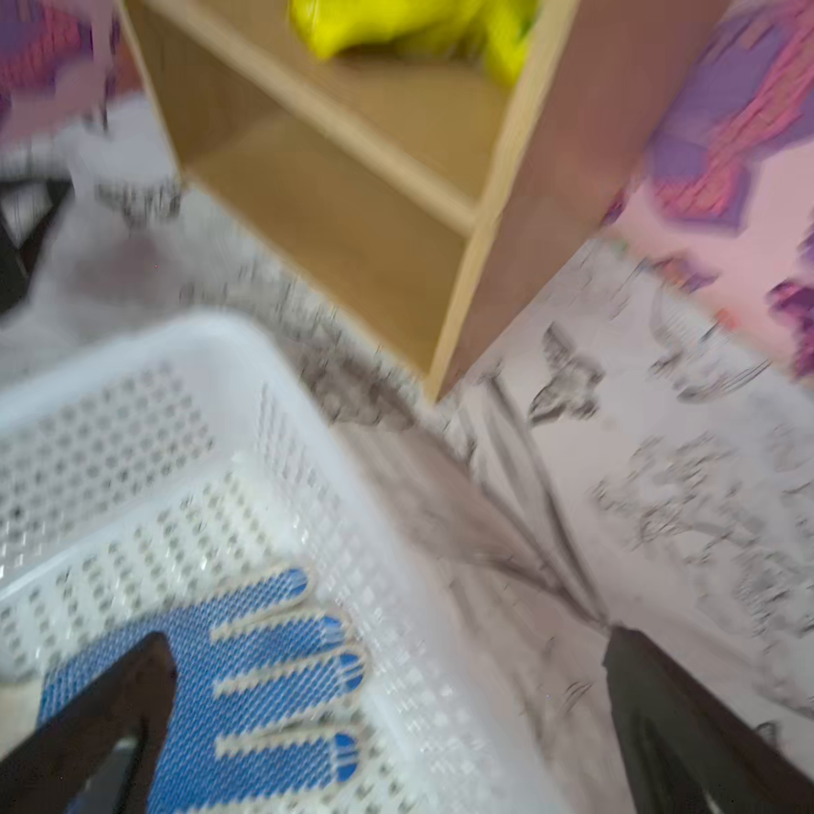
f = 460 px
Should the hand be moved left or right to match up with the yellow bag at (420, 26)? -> Right.
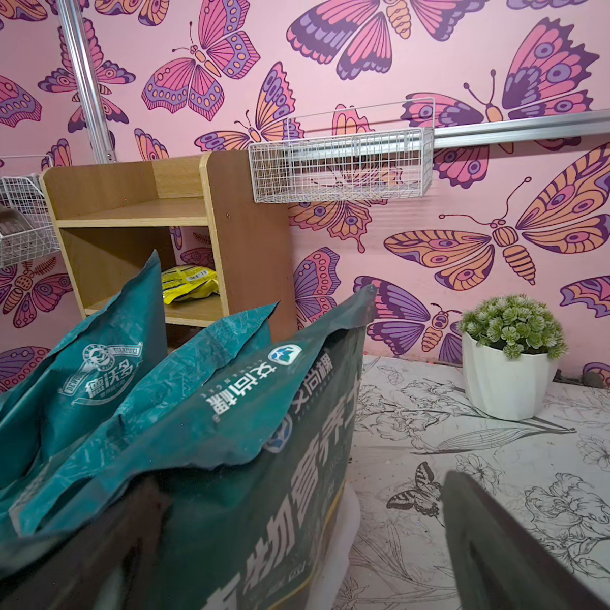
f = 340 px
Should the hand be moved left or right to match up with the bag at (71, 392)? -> Left.
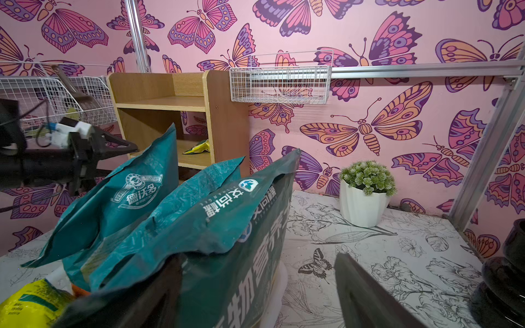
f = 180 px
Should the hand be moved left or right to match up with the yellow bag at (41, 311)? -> Left.
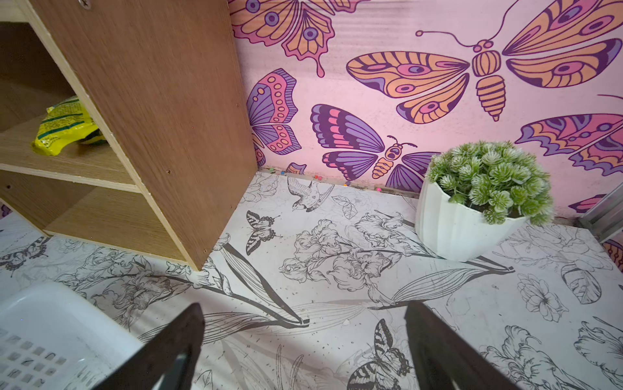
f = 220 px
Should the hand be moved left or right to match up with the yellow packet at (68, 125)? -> Left.
